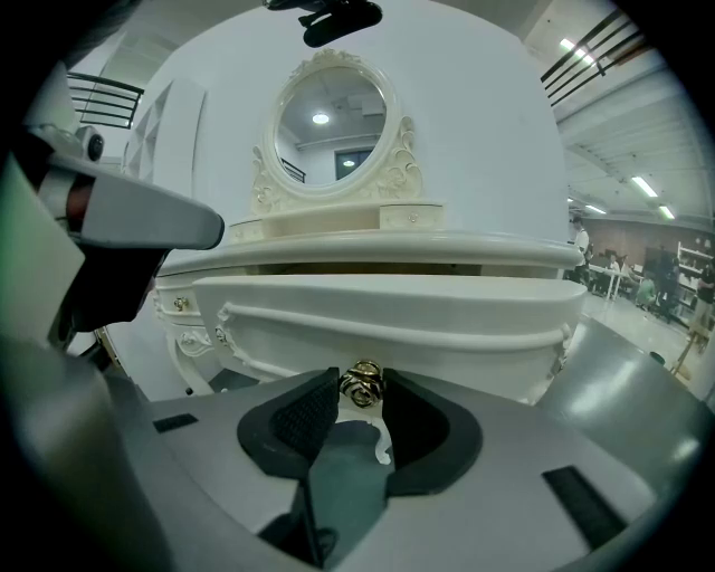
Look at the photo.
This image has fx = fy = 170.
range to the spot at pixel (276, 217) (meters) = 0.478
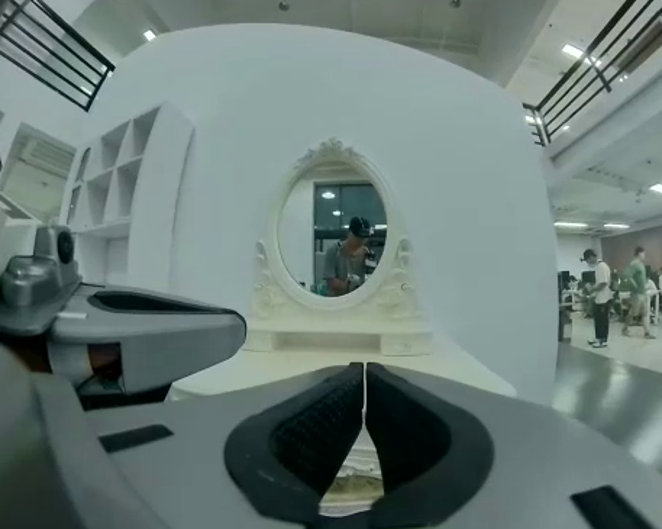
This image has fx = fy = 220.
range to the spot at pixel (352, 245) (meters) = 0.888
